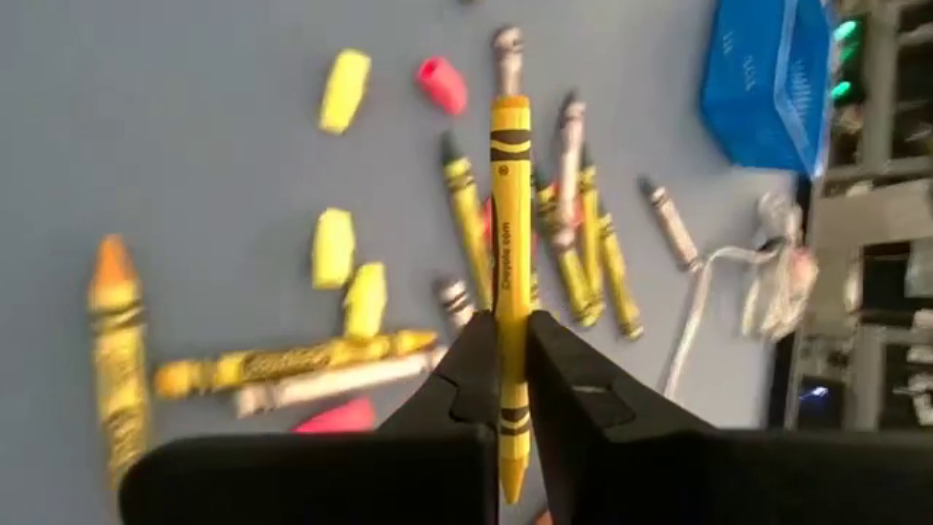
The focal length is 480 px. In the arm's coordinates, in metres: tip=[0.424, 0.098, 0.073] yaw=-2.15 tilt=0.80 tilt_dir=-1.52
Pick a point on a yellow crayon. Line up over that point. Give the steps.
Yellow crayon: pixel (505, 219)
Where the gripper would land: (368, 329)
Error right in the picture ~ -0.008 m, ignoring height (the point only appears right of the landing spot because of the viewpoint)
Error up in the picture ~ 0.027 m
Picture right, in the arm's axes = (cos(yaw), sin(yaw)) = (cos(-2.15), sin(-2.15)) = (-0.547, -0.837)
Picture up, in the arm's axes = (-sin(yaw), cos(yaw)) = (0.837, -0.547)
Move = error right * picture right + error up * picture up = -0.008 * (-0.547, -0.837) + 0.027 * (0.837, -0.547) = (0.027, -0.008) m
New position = tip + move = (0.424, 0.098) + (0.027, -0.008) = (0.451, 0.090) m
Length of the move = sqrt(0.027**2 + (-0.008)**2) = 0.028 m
Lined up before the move (within 0.02 m)? 0.028 >= 0.02, so no
